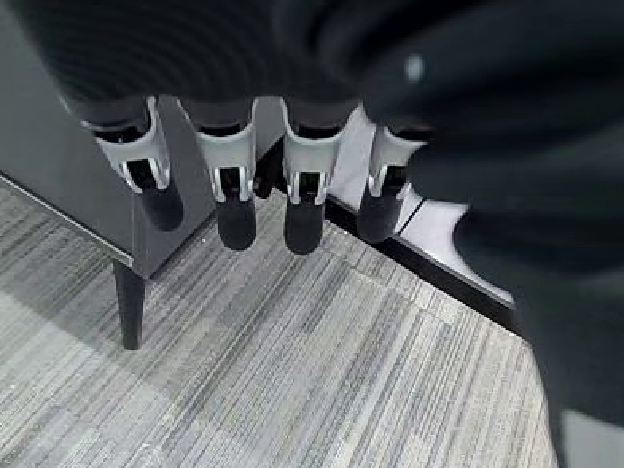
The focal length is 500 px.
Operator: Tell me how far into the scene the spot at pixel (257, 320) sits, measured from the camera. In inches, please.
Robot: 29.7 inches
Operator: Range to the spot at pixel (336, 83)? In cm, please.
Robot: 8.1 centimeters
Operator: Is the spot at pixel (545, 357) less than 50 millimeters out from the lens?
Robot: No
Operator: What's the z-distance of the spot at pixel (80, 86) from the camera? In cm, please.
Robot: 8.4 centimeters
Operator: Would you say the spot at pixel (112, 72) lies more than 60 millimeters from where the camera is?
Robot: Yes
